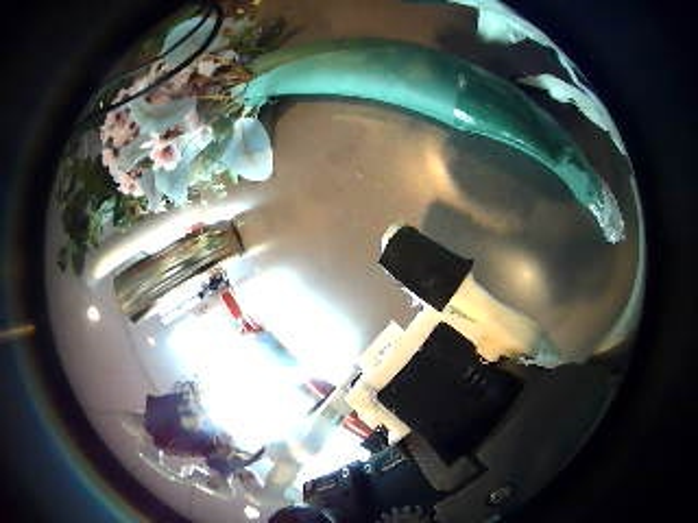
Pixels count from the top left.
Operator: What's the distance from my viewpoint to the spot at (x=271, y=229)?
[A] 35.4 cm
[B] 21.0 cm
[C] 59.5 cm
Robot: B
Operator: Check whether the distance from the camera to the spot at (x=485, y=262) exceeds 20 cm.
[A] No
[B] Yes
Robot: A
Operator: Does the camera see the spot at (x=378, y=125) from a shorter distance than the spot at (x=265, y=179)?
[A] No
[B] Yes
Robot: B
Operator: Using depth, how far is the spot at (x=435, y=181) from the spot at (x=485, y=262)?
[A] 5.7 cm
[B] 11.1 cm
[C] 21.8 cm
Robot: A
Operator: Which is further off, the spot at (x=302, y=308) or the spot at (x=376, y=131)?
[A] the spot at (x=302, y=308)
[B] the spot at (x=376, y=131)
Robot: A
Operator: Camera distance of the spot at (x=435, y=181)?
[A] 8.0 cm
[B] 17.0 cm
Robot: A
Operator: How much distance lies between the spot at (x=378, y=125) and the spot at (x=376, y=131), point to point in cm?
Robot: 0.4 cm.
